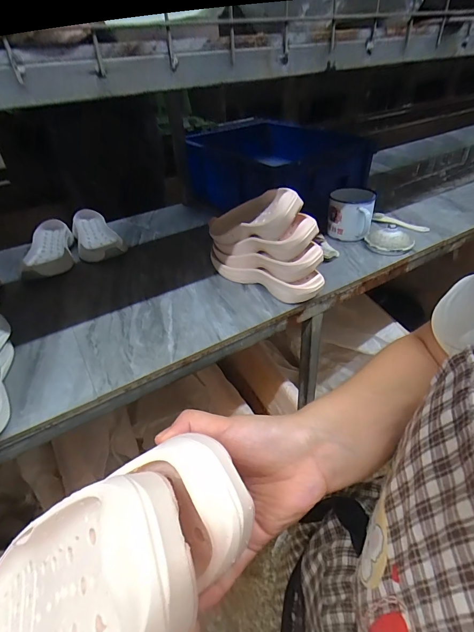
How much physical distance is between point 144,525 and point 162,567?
0.054 ft

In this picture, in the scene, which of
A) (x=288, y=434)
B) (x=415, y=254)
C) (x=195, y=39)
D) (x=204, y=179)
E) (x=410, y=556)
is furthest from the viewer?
(x=204, y=179)

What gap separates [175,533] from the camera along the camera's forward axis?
0.15 metres

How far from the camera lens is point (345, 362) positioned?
1.31m

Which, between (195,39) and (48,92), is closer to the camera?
(48,92)

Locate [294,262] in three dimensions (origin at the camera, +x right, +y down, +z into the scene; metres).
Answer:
(0.098, -0.091, 0.585)

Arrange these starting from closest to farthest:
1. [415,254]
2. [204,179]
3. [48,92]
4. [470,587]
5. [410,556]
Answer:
[470,587] < [410,556] < [48,92] < [415,254] < [204,179]

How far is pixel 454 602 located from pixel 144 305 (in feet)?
1.95

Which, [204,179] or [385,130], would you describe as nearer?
[204,179]

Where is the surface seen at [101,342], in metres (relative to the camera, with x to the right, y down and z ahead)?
(-0.229, 0.045, 0.582)

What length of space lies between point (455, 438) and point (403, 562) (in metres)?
0.07

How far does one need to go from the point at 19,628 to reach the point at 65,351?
402 mm

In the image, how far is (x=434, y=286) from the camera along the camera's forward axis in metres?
1.39

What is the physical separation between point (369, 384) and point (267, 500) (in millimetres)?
122

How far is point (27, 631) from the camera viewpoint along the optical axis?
8.74 inches

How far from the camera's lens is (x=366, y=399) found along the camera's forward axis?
0.27 m

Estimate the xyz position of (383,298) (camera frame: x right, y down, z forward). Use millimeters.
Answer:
(599, -71, 1405)

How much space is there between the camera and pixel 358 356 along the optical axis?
50.45 inches

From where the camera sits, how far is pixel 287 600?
1.266ft

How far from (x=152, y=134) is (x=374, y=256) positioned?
1028 mm

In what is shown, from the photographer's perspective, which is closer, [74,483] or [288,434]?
[288,434]

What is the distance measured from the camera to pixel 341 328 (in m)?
1.17

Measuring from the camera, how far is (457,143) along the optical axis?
5.638 ft
